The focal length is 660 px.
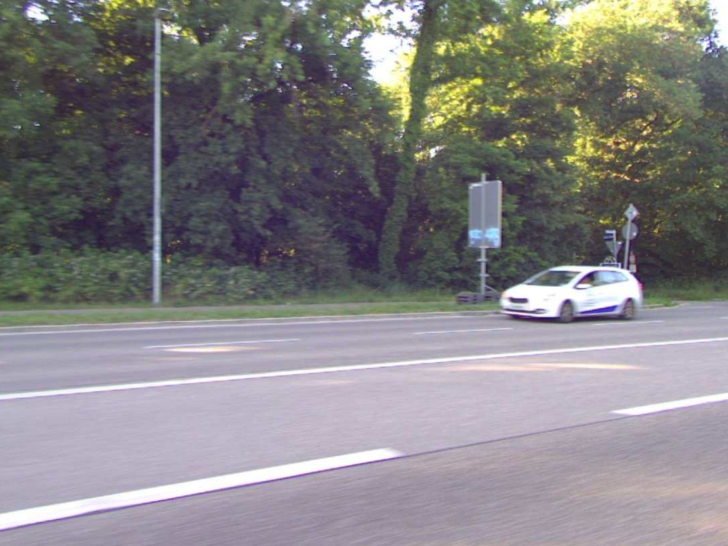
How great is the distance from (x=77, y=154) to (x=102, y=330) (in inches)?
397

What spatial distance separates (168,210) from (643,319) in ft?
46.8

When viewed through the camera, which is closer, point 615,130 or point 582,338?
point 582,338

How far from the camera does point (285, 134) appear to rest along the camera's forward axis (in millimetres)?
22224

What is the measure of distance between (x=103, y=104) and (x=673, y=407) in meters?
21.1

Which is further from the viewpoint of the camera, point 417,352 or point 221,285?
point 221,285

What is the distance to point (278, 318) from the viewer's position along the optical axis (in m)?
16.2

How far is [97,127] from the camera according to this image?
22039 millimetres

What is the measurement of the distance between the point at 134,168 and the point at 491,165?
15.3m

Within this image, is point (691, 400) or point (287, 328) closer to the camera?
point (691, 400)

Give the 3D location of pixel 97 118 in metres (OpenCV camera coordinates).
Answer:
(-9.33, -5.19, 22.13)

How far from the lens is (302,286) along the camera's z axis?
23.8 metres

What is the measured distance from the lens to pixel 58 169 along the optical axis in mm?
20435

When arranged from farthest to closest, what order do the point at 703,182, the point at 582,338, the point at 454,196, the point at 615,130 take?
1. the point at 615,130
2. the point at 703,182
3. the point at 454,196
4. the point at 582,338

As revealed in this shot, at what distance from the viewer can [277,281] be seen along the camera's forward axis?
75.8 feet

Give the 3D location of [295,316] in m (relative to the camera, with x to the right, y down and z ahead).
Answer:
(-1.75, 1.05, 16.55)

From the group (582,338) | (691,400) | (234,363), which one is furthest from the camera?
(582,338)

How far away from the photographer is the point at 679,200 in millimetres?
39129

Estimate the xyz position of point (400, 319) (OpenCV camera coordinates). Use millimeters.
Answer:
(841, 1100, 16768)

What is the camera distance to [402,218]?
32.3 meters

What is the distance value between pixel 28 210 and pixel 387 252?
14.8 meters

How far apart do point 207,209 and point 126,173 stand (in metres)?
3.25

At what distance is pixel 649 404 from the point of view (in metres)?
7.43
